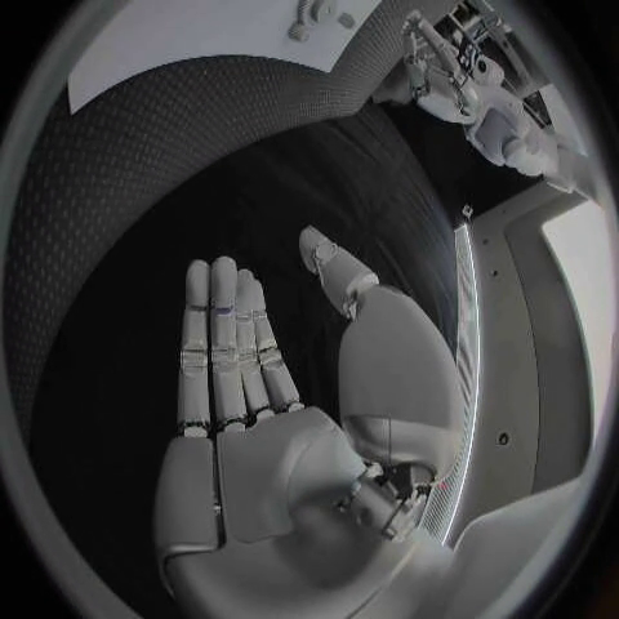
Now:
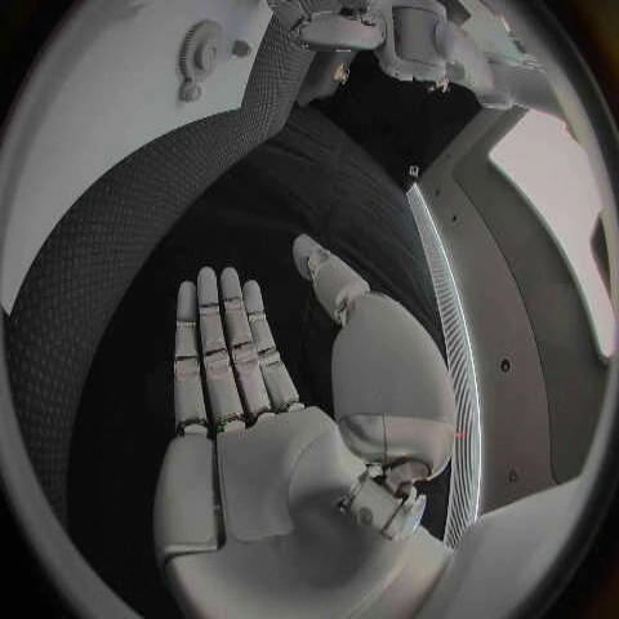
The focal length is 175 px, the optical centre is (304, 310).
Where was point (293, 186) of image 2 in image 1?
[350, 174]
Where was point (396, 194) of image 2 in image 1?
[445, 226]
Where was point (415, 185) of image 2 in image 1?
[466, 225]
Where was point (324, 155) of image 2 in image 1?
[385, 159]
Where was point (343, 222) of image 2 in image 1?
[389, 229]
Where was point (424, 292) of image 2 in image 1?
[448, 331]
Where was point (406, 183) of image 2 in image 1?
[457, 220]
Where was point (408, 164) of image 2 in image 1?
[463, 202]
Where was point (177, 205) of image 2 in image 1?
[252, 131]
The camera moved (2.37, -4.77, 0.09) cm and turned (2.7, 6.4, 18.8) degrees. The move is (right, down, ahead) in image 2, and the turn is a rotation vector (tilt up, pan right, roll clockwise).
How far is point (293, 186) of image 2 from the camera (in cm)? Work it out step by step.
In image 1: (350, 174)
Lens distortion: too large to triangulate
Estimated depth ≈ 96.5 cm
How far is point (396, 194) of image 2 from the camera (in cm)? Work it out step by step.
In image 1: (445, 226)
Lens distortion: too large to triangulate
Estimated depth ≈ 209.8 cm
